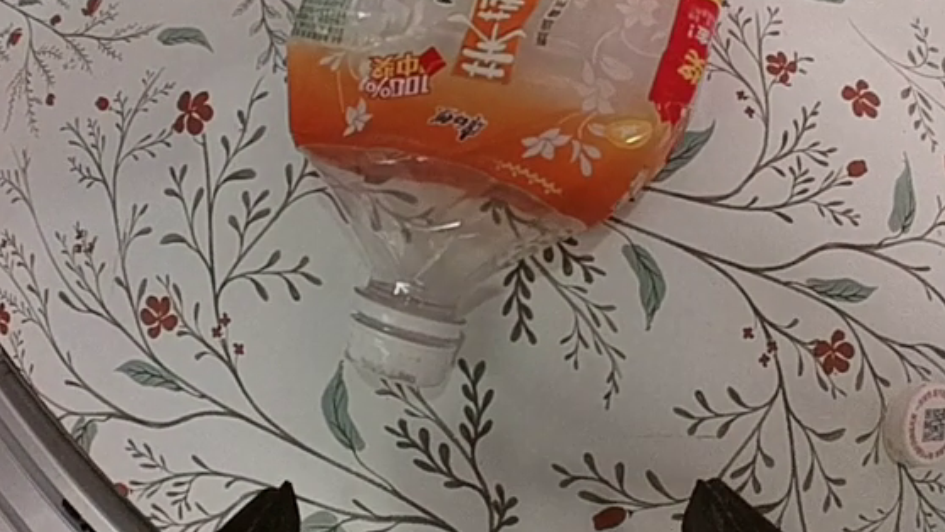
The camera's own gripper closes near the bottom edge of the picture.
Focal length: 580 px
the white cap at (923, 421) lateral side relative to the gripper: Right
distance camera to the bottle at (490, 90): 15 centimeters
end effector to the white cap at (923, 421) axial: 4 centimeters
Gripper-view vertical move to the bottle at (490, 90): Up
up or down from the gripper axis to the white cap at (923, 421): Down
